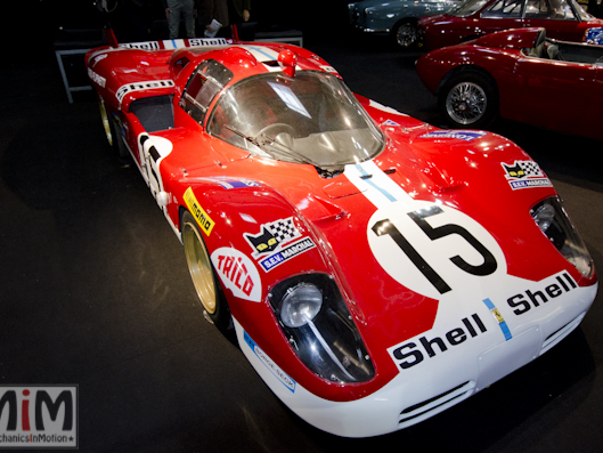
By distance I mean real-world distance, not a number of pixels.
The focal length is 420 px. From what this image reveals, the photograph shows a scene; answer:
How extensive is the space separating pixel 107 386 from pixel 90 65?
312 cm

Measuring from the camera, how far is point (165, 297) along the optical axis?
234 centimetres

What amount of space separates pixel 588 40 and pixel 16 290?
19.7ft

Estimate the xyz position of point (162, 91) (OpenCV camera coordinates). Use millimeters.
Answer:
(-1061, -1028, 3208)

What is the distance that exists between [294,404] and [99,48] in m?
4.07

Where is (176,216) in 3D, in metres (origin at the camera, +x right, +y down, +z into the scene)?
(-0.66, -0.05, 2.21)

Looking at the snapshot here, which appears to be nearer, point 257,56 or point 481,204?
point 481,204

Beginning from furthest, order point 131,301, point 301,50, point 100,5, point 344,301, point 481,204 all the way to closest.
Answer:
point 100,5 > point 301,50 > point 131,301 > point 481,204 > point 344,301

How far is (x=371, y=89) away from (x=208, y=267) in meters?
4.47

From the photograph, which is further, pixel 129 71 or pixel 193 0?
pixel 193 0

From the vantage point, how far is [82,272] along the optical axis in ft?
8.31

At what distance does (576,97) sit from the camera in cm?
351

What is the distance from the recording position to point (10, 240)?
281 cm

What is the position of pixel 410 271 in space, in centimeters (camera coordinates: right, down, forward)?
(43, 18, 163)

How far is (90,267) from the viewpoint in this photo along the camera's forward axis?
8.42 ft

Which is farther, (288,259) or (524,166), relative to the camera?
(524,166)

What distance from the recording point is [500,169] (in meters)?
2.13

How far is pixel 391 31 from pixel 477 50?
4080mm

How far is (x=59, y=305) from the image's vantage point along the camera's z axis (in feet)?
7.53

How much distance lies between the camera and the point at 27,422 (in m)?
1.77

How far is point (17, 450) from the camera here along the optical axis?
64.9 inches

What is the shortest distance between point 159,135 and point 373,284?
168 cm

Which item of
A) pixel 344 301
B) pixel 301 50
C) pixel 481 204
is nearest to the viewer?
pixel 344 301
